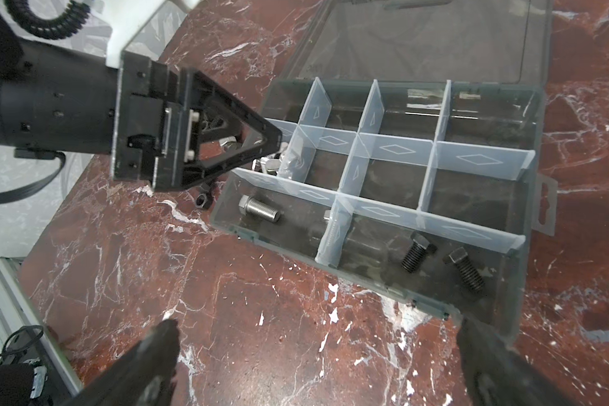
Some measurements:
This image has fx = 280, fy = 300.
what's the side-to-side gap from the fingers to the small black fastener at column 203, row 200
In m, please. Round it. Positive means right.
-0.16
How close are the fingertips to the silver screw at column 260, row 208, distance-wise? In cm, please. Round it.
26
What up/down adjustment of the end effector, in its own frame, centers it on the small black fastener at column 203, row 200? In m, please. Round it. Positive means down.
0.13
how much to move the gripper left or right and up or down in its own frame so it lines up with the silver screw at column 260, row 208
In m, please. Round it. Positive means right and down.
-0.06, 0.10
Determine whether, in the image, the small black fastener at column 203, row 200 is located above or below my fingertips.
above
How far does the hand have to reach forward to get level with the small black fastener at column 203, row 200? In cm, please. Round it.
28
